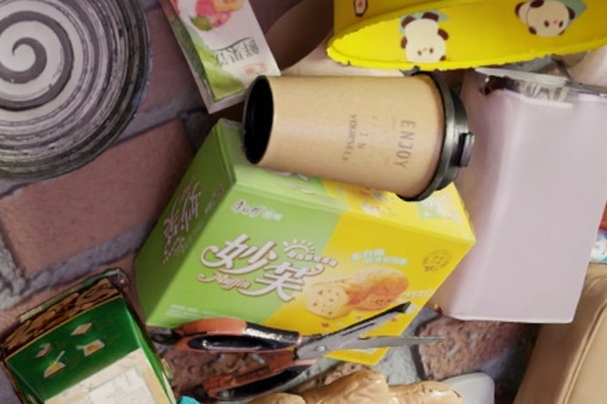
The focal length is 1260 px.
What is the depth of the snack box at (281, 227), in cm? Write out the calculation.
Opposite edges: (140, 246), (472, 244)
Physical span parallel to the image plane ≈ 25.0 cm
Apparent span = √((472 - 140)² + (246 - 244)²) = 332 px
Depth = focal length × physical span / apparent span = 1260 × 25.0 / 332 = 94.9 cm
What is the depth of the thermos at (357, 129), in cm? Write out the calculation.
Opposite edges: (242, 136), (472, 136)
Physical span parallel to the image plane ≈ 15.7 cm
Apparent span = 472 - 242 = 230 px
Depth = focal length × physical span / apparent span = 1260 × 15.7 / 230 = 86.0 cm
